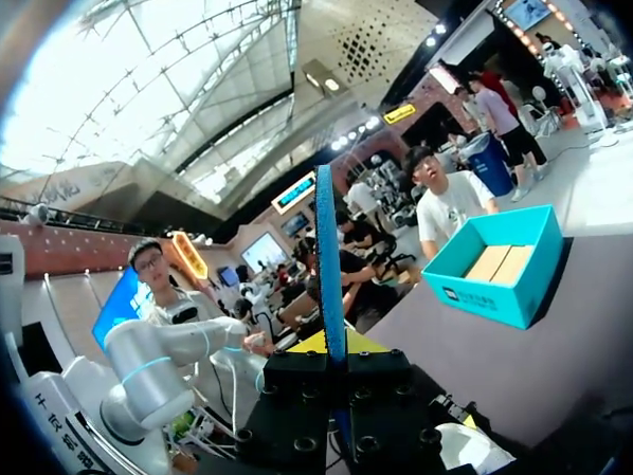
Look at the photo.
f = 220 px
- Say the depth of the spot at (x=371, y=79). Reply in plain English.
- From the lens, the spot at (x=371, y=79) is about 4.91 meters away.
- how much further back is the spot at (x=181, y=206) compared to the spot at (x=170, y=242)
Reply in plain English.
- Along the optical axis, the spot at (x=181, y=206) lies beyond the spot at (x=170, y=242) by 0.73 meters.
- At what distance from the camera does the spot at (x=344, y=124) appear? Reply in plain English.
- The spot at (x=344, y=124) has a depth from the camera of 6.13 meters.
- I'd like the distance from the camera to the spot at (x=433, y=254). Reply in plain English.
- The spot at (x=433, y=254) is at a depth of 1.17 meters.
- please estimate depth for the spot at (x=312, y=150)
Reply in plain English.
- The distance from the camera to the spot at (x=312, y=150) is 6.68 meters.
